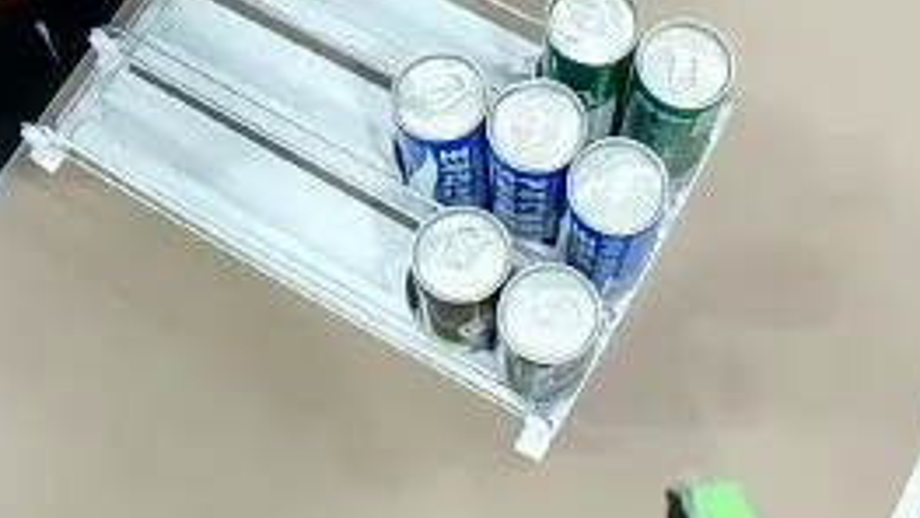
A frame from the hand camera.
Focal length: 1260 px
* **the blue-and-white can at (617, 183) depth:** 616 millimetres
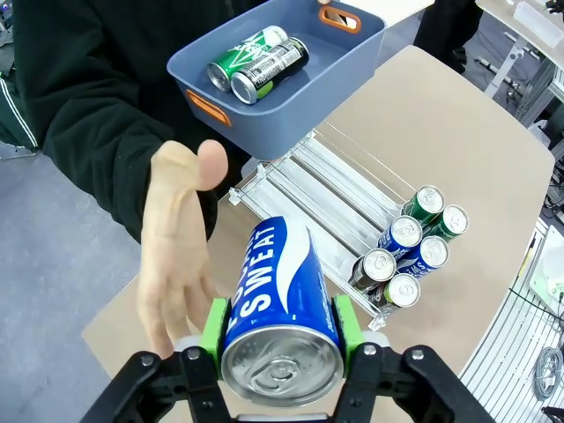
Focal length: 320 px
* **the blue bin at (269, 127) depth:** 335 millimetres
